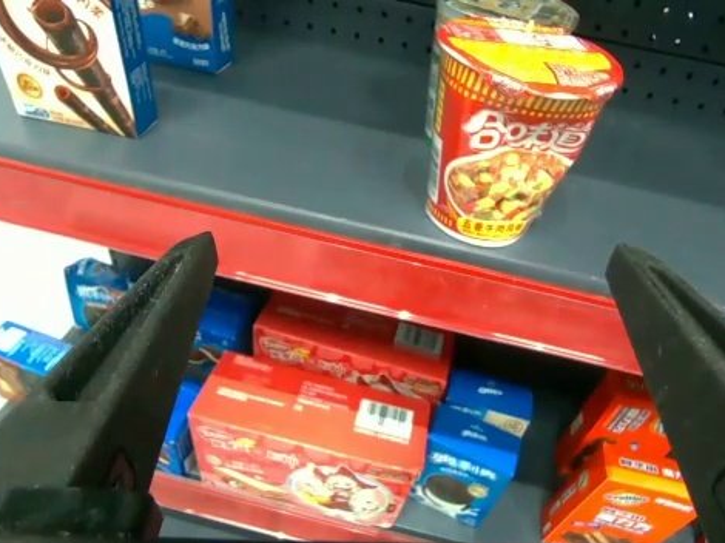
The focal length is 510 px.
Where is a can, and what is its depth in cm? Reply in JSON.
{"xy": [531, 82], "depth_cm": 23.1}
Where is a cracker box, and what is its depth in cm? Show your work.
Position in the image: (307, 440)
Edges: (190, 412), (420, 471)
Size in pixels = √((420 - 190)² + (471 - 412)²) = 237 px
Real size ≈ 23.2 cm
Distance = focal length × real size / size in pixels = 510 × 23.2 / 237 = 49.9 cm
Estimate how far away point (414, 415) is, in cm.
52.9
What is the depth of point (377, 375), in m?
0.575
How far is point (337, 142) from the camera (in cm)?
36.8
